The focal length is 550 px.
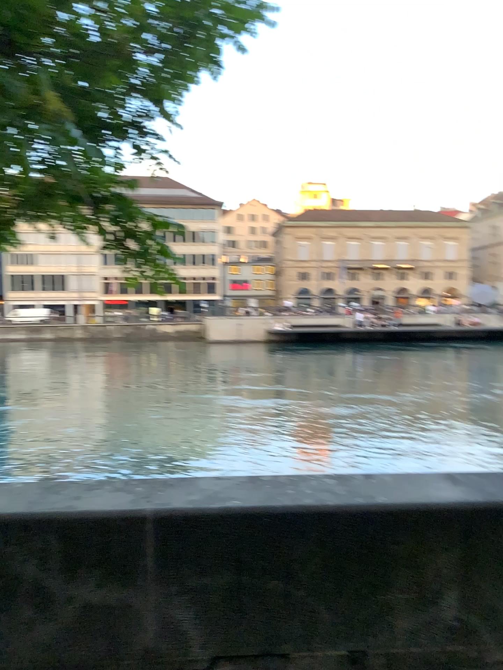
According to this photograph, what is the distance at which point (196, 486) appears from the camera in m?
2.34

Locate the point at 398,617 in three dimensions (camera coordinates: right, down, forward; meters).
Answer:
(0.60, 1.18, 2.26)

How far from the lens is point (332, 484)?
7.66ft

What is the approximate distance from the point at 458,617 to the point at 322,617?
1.86 ft

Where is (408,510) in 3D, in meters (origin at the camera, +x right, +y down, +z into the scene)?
(0.65, 0.75, 2.26)

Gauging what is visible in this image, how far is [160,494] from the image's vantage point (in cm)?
231

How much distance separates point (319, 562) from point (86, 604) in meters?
0.94

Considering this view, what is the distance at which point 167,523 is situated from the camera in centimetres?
220

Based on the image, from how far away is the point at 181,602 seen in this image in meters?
2.21

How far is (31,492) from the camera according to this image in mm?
2289

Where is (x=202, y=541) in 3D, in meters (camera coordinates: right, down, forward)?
(-0.19, 0.86, 2.21)

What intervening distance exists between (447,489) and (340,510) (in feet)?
1.49

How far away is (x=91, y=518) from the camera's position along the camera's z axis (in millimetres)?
2184

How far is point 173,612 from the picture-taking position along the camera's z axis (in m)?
2.21

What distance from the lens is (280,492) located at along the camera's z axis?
2.32 m
